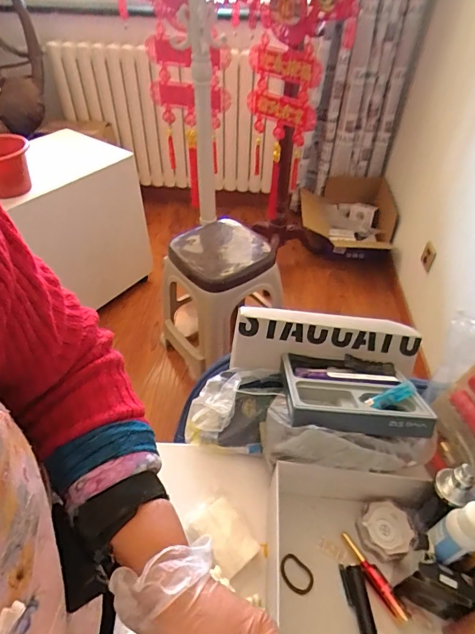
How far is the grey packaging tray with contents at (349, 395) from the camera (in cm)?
57.8
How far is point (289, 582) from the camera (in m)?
0.526
